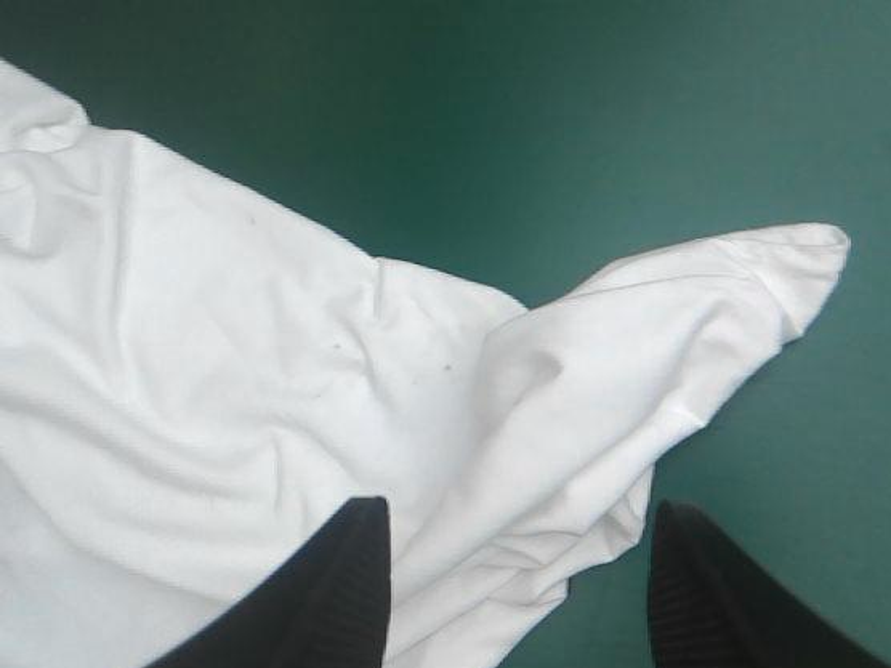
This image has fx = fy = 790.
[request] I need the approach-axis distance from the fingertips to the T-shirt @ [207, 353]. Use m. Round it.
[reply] about 0.25 meters
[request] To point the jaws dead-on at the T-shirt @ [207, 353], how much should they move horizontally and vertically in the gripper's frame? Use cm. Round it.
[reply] 15 centimeters to the left / 7 centimeters down
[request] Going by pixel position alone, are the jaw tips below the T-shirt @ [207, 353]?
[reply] yes
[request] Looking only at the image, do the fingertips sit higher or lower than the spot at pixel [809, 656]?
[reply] higher
